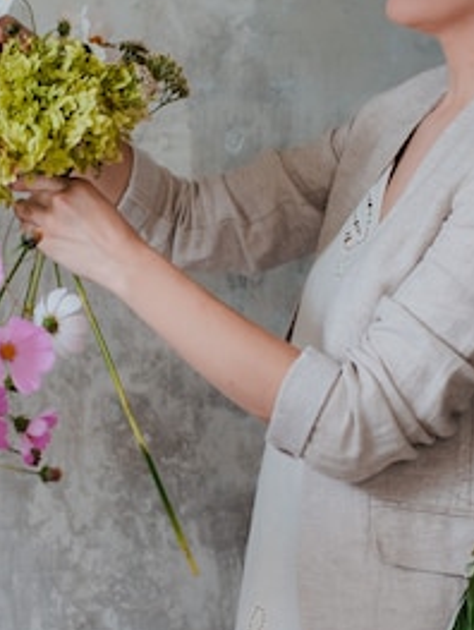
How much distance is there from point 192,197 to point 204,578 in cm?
63

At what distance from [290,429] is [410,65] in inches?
35.1

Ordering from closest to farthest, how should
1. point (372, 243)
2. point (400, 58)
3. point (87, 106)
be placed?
point (87, 106) < point (372, 243) < point (400, 58)

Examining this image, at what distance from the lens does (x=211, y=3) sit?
3.02 meters

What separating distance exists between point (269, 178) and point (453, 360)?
2.15 feet

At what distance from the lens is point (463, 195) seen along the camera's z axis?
239 centimetres

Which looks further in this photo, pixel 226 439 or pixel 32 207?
pixel 226 439

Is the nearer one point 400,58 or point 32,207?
point 32,207

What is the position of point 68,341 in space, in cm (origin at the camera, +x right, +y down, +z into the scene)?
(-17, 3, 196)

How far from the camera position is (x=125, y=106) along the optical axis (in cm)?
221

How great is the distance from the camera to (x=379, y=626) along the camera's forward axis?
95.3 inches

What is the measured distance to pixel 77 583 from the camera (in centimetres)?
307

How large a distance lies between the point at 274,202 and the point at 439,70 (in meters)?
0.31

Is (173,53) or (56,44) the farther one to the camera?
(173,53)

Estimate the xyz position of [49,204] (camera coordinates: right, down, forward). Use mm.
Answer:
(-236, -138, 2414)

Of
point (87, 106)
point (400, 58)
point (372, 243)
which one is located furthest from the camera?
point (400, 58)

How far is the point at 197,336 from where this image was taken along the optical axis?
2398 millimetres

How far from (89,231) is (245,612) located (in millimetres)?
596

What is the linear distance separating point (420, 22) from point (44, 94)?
0.67 metres

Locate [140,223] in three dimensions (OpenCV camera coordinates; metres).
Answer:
(-0.14, -0.13, 2.84)

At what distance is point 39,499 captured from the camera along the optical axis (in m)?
3.06

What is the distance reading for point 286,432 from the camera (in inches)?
92.7

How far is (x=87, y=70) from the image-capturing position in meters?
2.16
